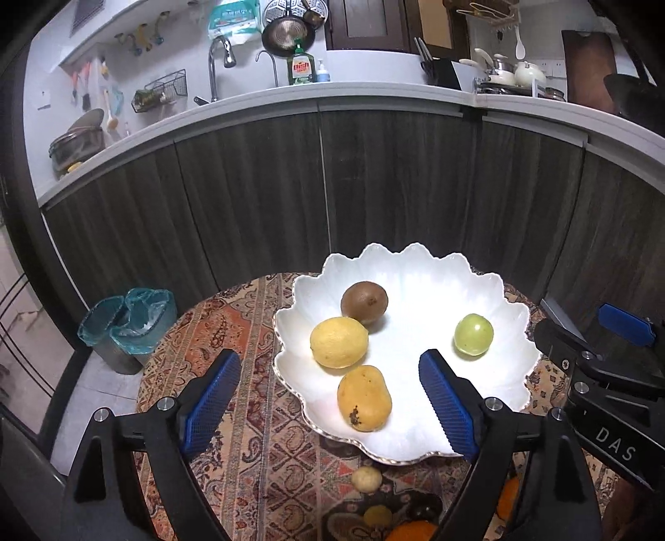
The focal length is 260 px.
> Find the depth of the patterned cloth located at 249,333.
0.334 meters.
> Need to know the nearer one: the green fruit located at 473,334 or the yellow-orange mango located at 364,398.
The yellow-orange mango.
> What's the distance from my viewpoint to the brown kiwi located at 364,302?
0.288 meters.
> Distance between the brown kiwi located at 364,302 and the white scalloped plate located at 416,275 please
0.108 meters.
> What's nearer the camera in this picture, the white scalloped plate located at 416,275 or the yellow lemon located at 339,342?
The yellow lemon.
